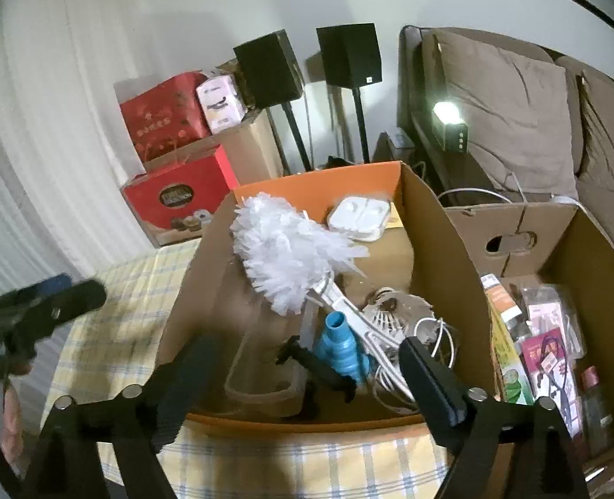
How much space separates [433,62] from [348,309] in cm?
87.8

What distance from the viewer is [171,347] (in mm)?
201

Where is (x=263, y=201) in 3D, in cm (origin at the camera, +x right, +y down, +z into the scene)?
(-5.0, -5.6, 30.8)

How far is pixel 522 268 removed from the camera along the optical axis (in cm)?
33.0

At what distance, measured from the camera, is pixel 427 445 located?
0.165 m

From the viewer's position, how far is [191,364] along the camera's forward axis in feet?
0.272

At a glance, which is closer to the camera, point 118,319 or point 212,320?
point 212,320

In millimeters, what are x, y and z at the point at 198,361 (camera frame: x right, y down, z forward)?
(-40, 41, 88)

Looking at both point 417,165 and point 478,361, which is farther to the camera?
point 417,165

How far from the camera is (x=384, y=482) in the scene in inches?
5.91

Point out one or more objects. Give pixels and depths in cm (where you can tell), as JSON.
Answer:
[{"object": "white earphone case", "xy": [360, 217], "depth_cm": 28.1}, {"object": "white shuttlecock", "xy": [395, 314], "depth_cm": 25.4}, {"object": "brown cardboard box", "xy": [598, 279]}, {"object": "white duster", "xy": [285, 252], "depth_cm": 22.6}, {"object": "orange box", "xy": [312, 177], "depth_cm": 34.4}, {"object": "blue tube", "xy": [338, 345], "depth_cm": 20.7}]

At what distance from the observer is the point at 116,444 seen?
4.2 centimetres

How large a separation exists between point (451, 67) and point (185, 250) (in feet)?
2.870

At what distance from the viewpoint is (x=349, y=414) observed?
0.666 feet

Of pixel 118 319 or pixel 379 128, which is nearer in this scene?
pixel 118 319

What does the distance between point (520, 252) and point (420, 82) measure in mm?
776

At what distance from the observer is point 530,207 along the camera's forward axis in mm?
267

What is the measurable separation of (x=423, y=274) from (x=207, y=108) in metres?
0.705
